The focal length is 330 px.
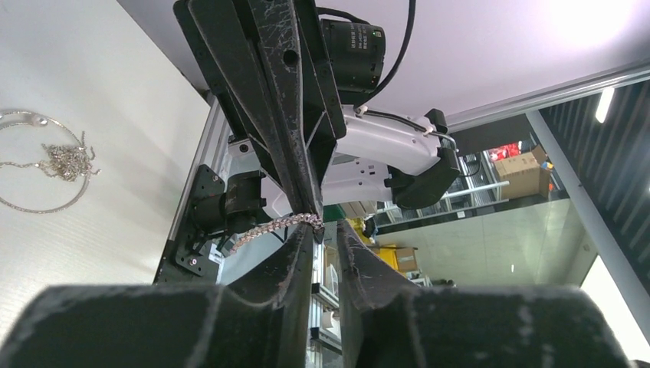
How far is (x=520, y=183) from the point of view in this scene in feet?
12.716

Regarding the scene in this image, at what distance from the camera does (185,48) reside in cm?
66.2

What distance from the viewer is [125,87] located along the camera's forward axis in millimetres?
505

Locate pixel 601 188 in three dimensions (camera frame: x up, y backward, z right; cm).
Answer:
(-4.0, -345.0, 290.4)

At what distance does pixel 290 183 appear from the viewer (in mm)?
151

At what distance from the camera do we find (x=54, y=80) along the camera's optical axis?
1.333 feet

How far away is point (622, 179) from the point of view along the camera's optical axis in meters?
3.138

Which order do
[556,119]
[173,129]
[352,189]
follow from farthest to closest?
[556,119] → [173,129] → [352,189]

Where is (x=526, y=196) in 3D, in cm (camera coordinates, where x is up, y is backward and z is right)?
(-13.9, -398.0, 242.6)

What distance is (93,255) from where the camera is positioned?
40.0 centimetres

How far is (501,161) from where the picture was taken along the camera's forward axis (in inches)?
154.70

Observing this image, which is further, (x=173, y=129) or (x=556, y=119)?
(x=556, y=119)

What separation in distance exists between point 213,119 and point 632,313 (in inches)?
161.41

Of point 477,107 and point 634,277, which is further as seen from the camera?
point 634,277

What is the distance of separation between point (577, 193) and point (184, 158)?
4.413 meters

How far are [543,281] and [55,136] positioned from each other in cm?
556.8

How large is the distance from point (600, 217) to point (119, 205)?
447.1cm

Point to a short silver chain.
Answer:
[268,228]
